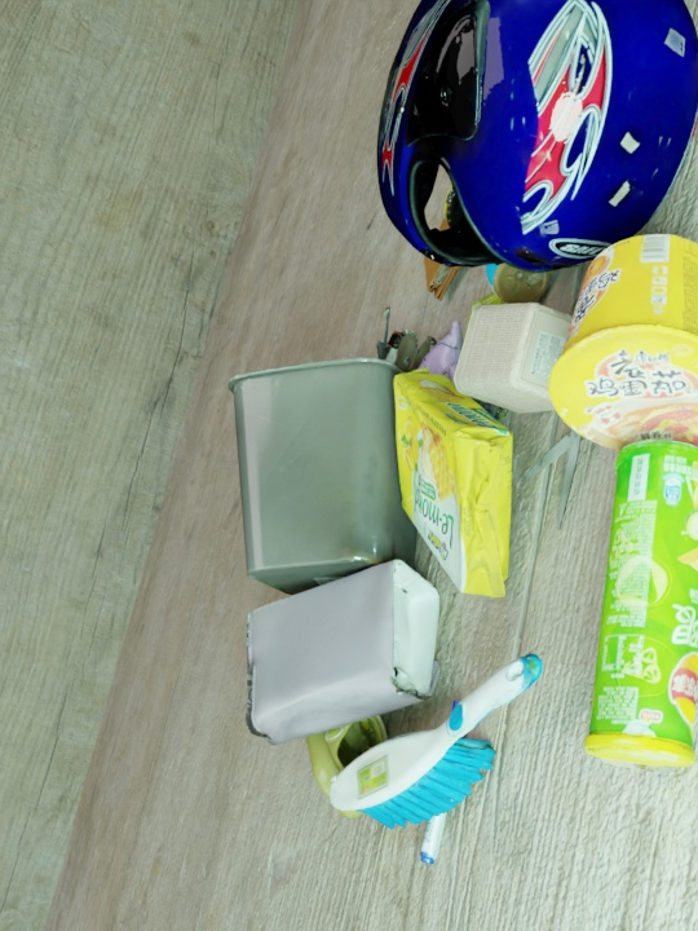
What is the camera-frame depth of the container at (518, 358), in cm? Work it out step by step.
Opposite edges: (533, 302), (510, 411)
Actual size across the view ≈ 10.2 cm
Apparent size = sqrt((533 - 510)^2 + (411 - 302)^2) = 111 px
Focal length ≈ 1190 px
Depth = focal length * actual size / apparent size = 1190 * 10.2 / 111 = 109.4 cm
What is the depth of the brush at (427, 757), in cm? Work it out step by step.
Opposite edges: (329, 800), (542, 670)
Actual size across the view ≈ 20.9 cm
Apparent size = sqrt((542 - 329)^2 + (800 - 670)^2) = 250 px
Depth = focal length * actual size / apparent size = 1190 * 20.9 / 250 = 99.5 cm
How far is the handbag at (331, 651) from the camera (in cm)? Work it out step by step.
Opposite edges: (247, 680), (439, 621)
Actual size across the view ≈ 20.5 cm
Apparent size = sqrt((439 - 247)^2 + (680 - 621)^2) = 201 px
Depth = focal length * actual size / apparent size = 1190 * 20.5 / 201 = 121.4 cm
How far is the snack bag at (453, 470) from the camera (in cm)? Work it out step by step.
Opposite edges: (450, 378), (460, 591)
Actual size across the view ≈ 20.5 cm
Apparent size = sqrt((460 - 450)^2 + (591 - 378)^2) = 213 px
Depth = focal length * actual size / apparent size = 1190 * 20.5 / 213 = 114.5 cm
